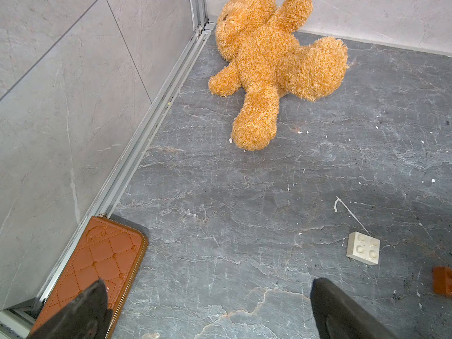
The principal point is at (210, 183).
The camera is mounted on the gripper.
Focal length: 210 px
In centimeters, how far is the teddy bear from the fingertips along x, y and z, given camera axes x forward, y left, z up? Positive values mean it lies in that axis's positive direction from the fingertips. (26.3, -10.4, 23.2)
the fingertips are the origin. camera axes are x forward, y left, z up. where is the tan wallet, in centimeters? (20.4, 16.3, -5.6)
